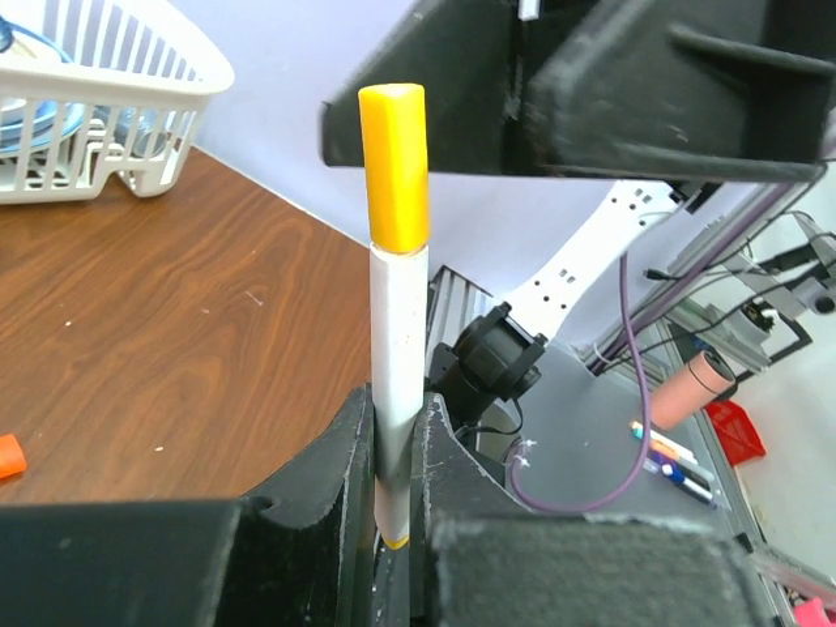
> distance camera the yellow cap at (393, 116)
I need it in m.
Approximately 0.090 metres
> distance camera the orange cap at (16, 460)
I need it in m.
Approximately 0.327 metres
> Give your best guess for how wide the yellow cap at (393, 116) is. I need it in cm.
Approximately 1.2 centimetres
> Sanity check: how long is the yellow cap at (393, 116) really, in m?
Approximately 0.031 metres
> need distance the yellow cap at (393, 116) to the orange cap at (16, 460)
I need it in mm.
Approximately 375 millimetres
